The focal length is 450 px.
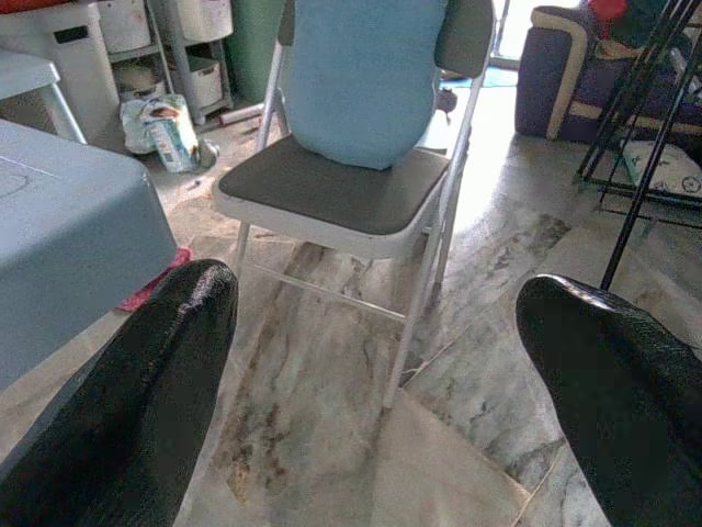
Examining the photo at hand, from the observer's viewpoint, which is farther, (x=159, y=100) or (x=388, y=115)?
(x=159, y=100)

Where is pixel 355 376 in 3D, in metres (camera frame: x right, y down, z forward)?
(-0.003, 0.237, 0.945)

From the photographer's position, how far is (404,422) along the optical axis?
0.871 m

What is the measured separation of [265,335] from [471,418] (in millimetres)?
476

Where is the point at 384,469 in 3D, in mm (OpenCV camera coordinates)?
(49, 370, 804)

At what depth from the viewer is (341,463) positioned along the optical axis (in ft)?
2.650

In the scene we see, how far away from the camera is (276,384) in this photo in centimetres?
92.3

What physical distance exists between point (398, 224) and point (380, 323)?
414 mm

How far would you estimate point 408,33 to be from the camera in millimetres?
737

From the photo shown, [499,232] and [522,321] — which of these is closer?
[522,321]

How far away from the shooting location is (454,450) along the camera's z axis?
83.1 centimetres

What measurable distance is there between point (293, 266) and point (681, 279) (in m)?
1.059

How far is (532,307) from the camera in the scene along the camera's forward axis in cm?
9.8

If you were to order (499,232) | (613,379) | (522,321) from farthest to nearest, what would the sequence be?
1. (499,232)
2. (522,321)
3. (613,379)

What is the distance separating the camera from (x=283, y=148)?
88.1 cm

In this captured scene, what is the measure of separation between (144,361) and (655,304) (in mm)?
1343

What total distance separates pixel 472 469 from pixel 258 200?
60.8 cm

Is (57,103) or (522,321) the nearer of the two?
(522,321)

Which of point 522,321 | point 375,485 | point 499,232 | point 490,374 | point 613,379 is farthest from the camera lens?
point 499,232

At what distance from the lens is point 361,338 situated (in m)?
1.023

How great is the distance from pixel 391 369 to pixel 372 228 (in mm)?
397

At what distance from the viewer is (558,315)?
87 millimetres

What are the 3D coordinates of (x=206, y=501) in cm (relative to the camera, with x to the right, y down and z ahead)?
(-25.5, 40.1, 75.2)
